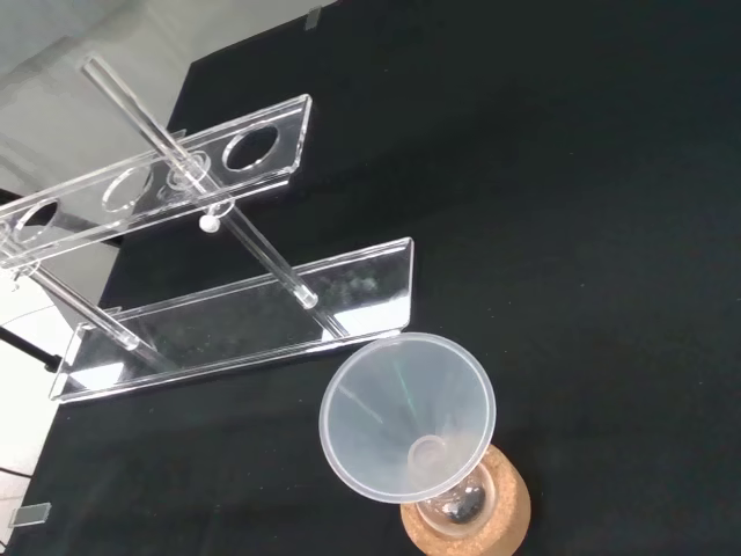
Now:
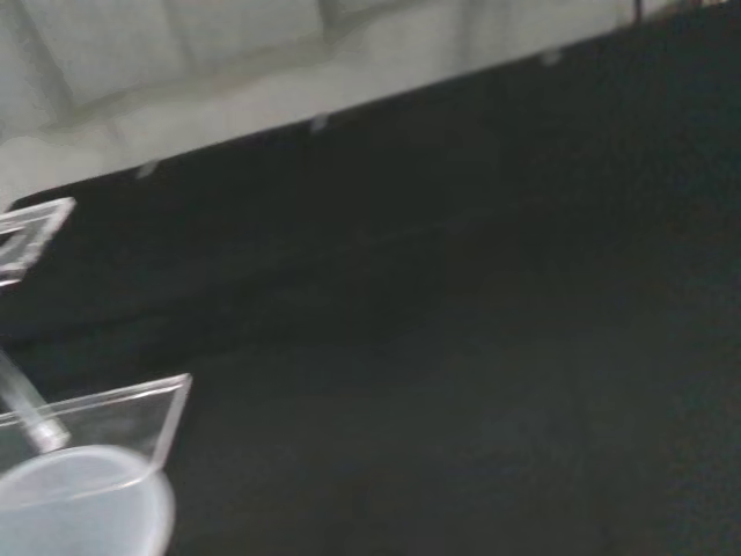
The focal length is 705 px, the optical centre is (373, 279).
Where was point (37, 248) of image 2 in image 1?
[300, 151]
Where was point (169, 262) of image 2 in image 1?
[364, 120]
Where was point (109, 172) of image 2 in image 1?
[276, 23]
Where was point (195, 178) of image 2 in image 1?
[366, 24]
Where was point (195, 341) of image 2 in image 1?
[410, 201]
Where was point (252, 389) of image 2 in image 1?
[478, 247]
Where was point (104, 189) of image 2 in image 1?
[278, 44]
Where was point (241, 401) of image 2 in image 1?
[469, 259]
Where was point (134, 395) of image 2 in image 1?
[367, 256]
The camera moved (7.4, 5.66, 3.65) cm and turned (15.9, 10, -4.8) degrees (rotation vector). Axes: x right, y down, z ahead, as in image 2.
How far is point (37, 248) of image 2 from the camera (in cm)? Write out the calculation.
Match in image 1: (300, 151)
Lens distortion: small
Corrected for the turn = (300, 151) rotated by (-15.9, -10, 4.8) degrees = (176, 336)
Disparity in x = 176 - 37 = 139 px
Pixels from centre = 176 - 373 = -197 px
Depth = (focal length * move right - pixels from centre * move ahead) / disparity = (705 * 7.4 - (-197) * 3.65) / 139 = (5217 - (-719.05)) / 139 = 5936.05 / 139 = 42.7 cm
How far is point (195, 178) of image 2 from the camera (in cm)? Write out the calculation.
Match in image 1: (366, 24)
Lens distortion: small
Corrected for the turn = (366, 24) rotated by (-15.9, -10, 4.8) degrees = (257, 223)
Disparity in x = 257 - 195 = 62 px
Pixels from centre = 257 - 373 = -116 px
Depth = (focal length * move right - pixels from centre * move ahead) / disparity = (705 * 7.4 - (-116) * 3.65) / 62 = (5217 - (-423.4)) / 62 = 5640.4 / 62 = 91.0 cm
